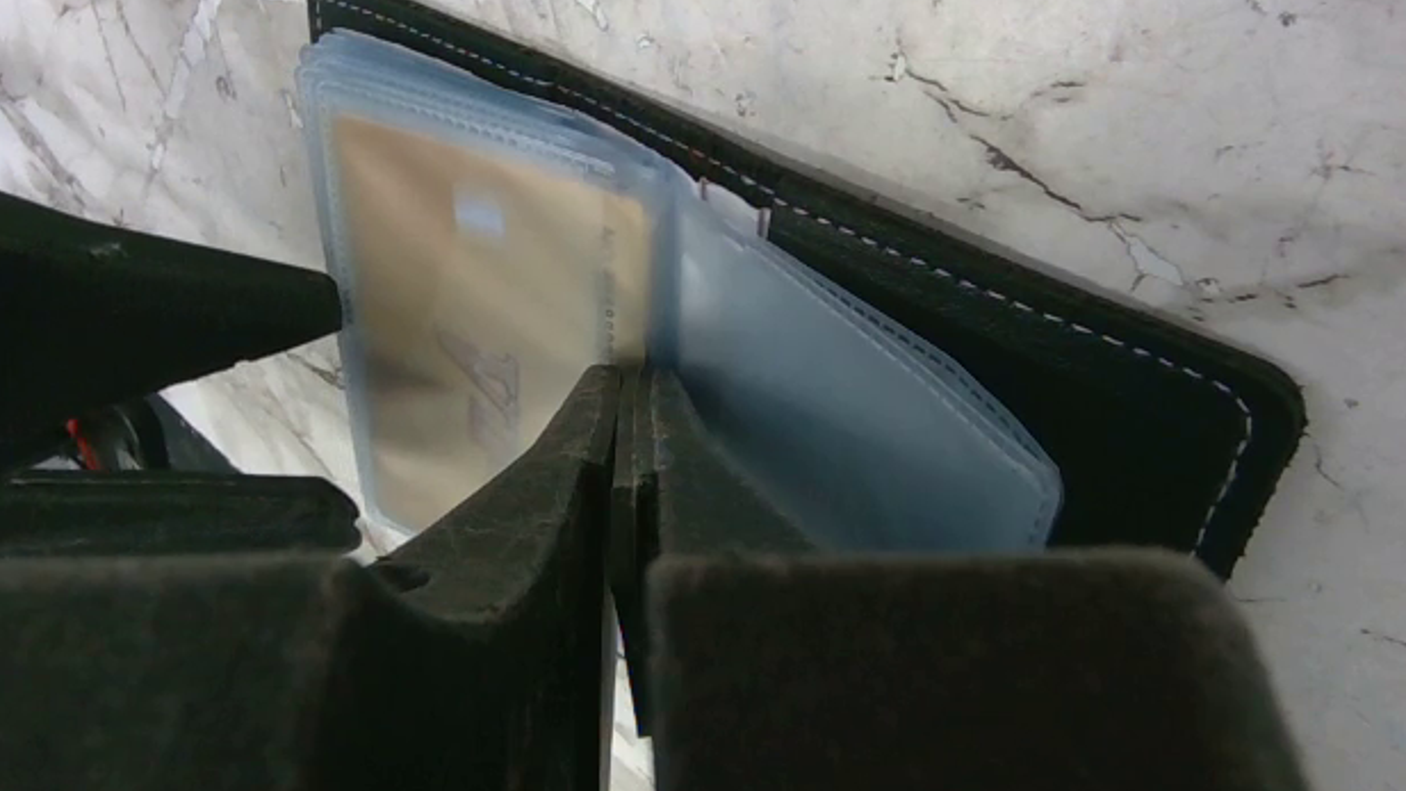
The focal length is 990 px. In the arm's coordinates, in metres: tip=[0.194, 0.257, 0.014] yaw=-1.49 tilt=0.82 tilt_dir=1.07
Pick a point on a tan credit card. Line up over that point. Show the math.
Tan credit card: pixel (497, 290)
Spot straight below the gripper: (660, 366)
Error right in the image: about -0.022 m
Error up in the image: about 0.011 m
Image right, in the arm's axes = (cos(yaw), sin(yaw)) = (cos(-1.49), sin(-1.49)) = (0.081, -0.997)
Image up, in the arm's axes = (-sin(yaw), cos(yaw)) = (0.997, 0.081)
Move = error right * image right + error up * image up = -0.022 * (0.081, -0.997) + 0.011 * (0.997, 0.081) = (0.009, 0.023) m
Target = tip + move = (0.194, 0.257) + (0.009, 0.023) = (0.203, 0.280) m
Distance to move = sqrt(0.009^2 + 0.023^2) = 0.025 m
Lined up already (within 0.02 m)? 0.025 >= 0.02, so no
